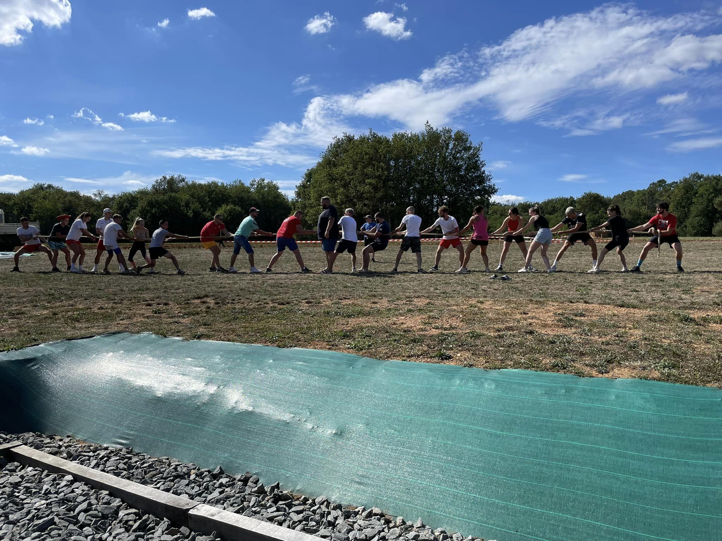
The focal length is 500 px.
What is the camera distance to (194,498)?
10.5 feet

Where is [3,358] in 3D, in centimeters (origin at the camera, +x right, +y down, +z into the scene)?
(-366, 90, 507)

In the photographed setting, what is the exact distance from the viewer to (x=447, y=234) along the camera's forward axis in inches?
533

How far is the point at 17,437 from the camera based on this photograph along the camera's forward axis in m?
4.23

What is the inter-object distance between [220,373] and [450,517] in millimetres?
2463

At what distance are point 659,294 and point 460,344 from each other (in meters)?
5.23

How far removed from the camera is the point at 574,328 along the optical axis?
6004 millimetres

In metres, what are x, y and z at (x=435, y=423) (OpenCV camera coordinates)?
(0.52, 1.06, 3.44)

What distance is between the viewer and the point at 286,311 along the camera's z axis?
25.1ft

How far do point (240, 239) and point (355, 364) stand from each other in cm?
1026

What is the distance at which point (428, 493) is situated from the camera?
9.86 feet

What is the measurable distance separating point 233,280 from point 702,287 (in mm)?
10152

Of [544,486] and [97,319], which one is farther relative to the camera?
[97,319]

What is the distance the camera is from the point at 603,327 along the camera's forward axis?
597 centimetres

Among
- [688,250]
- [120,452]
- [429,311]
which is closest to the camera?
[120,452]

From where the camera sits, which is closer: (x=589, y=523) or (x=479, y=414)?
(x=589, y=523)

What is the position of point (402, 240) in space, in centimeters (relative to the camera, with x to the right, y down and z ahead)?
(113, -81, 1352)

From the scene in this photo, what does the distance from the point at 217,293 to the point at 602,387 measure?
7.83 m

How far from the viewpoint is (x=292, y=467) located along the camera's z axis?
342 centimetres

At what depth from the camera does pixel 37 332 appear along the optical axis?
21.4 ft

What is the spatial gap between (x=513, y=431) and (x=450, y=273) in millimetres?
10417

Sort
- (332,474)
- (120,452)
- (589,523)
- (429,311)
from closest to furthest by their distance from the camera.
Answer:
(589,523), (332,474), (120,452), (429,311)
